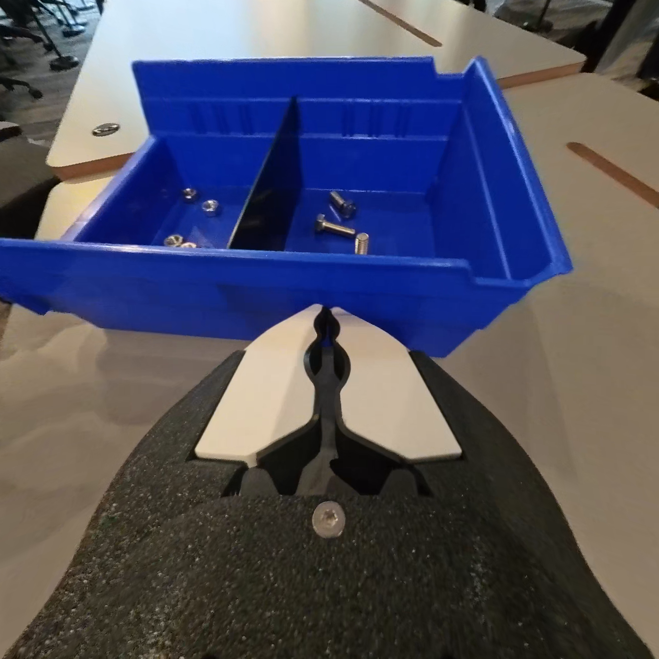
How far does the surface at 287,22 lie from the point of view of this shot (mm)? 571 millimeters.
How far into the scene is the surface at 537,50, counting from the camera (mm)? 434 millimeters.
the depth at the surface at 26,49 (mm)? 2793 millimeters.
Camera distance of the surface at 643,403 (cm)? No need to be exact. 17 centimeters.
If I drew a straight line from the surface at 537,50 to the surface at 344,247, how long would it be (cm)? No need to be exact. 52 centimeters.
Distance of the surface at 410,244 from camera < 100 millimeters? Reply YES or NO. NO.
